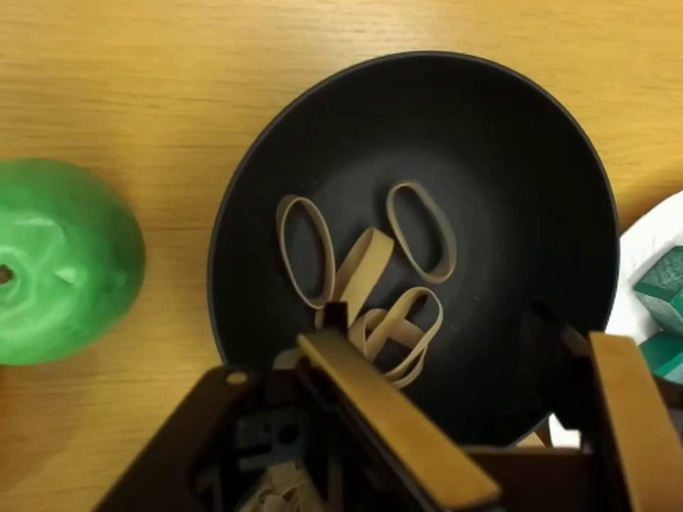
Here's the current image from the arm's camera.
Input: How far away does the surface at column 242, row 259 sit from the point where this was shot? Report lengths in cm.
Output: 21.7 centimetres
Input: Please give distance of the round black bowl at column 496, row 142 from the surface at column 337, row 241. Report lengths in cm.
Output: 8.7 centimetres
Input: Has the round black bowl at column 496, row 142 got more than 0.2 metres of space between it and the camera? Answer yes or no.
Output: yes
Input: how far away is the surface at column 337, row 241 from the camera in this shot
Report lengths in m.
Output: 0.258 metres
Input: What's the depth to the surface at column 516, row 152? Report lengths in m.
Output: 0.235 metres
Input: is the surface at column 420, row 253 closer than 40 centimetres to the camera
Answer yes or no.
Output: yes
